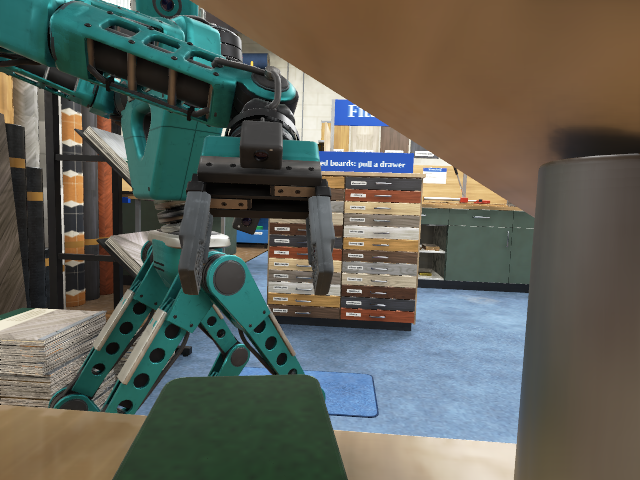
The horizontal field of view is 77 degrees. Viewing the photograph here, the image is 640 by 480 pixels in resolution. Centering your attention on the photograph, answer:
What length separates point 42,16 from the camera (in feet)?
1.18

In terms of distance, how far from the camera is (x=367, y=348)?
7.915 feet

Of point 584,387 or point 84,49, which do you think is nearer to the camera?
point 584,387

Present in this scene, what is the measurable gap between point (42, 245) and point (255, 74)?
2.45 metres

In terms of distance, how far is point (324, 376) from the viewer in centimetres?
199.0

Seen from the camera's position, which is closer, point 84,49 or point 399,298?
point 84,49

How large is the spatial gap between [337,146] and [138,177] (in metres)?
7.07

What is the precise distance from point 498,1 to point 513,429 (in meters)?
1.84

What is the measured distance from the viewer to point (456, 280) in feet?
13.64

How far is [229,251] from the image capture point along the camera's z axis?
17.826 ft

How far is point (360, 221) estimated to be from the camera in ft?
8.77

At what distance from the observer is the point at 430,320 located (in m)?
3.05

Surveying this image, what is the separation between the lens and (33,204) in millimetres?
2230

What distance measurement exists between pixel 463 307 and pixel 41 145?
3454 millimetres

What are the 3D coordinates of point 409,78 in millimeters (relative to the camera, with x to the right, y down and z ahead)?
(30, -54, 136)

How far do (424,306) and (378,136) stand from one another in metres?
4.82

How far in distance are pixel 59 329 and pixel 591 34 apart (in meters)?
1.67

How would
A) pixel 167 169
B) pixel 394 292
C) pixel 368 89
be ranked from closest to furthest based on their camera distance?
pixel 368 89
pixel 167 169
pixel 394 292

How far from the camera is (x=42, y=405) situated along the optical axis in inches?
52.64

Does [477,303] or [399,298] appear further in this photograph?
[477,303]

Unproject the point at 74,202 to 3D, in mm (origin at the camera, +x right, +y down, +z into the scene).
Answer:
(-1848, -282, 3044)

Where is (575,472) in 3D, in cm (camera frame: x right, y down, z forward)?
(6.2, 5.6, 9.8)

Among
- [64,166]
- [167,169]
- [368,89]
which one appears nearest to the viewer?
[368,89]
